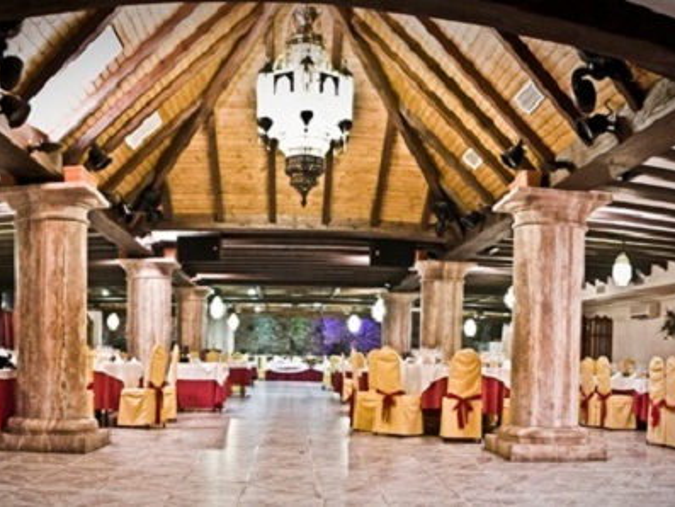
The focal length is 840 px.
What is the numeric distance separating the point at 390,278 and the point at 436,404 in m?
9.74

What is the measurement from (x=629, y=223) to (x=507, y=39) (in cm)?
488

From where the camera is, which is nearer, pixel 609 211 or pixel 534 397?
pixel 534 397

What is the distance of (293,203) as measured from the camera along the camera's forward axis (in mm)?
13193

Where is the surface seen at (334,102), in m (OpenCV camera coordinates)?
(-0.03, -1.35, 7.60)

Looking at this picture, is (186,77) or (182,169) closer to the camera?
(186,77)

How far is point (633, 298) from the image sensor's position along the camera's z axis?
17.9m

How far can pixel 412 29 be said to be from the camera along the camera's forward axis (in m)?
8.91

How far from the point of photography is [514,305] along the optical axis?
8.00m

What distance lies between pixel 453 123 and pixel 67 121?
425 centimetres

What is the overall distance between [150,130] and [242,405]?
17.5 feet

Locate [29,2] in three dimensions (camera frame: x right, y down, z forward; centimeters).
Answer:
(-147, -120, 397)

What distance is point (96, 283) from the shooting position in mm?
20285

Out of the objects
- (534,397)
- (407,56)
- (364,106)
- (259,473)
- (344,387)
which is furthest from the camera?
(344,387)

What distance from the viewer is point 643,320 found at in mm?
17855

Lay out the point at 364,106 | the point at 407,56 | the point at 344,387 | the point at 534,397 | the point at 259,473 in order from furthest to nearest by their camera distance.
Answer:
the point at 344,387 > the point at 364,106 > the point at 407,56 > the point at 534,397 > the point at 259,473

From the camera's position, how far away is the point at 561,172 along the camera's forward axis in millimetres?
7737

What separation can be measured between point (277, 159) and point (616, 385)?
5744 millimetres

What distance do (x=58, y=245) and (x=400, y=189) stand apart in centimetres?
662

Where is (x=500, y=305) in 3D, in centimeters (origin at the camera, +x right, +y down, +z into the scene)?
(514, 164, 2689)

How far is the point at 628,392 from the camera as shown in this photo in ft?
36.7

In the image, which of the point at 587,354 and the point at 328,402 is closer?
the point at 328,402

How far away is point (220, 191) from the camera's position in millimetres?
12783
